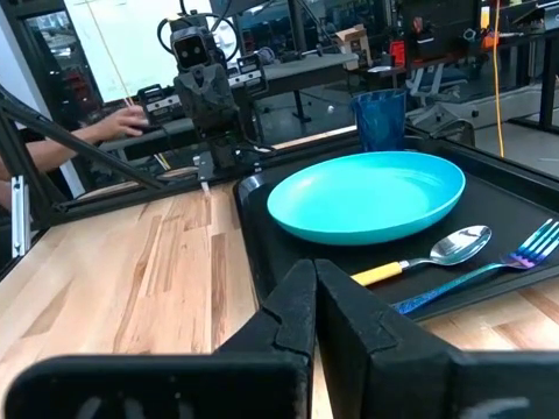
Which of these is closer to the viewer: the spot at pixel (429,100) or the spot at pixel (549,84)?
The spot at pixel (549,84).
For this image, is the spot at pixel (36,56) less than 4 m away from the camera?
Yes.
Camera-to-spot at pixel (216,193) range? [m]
About 0.69 m.
in the picture how much farther away the spot at pixel (242,322) is than the spot at pixel (545,309)
[m]
About 0.06 m.
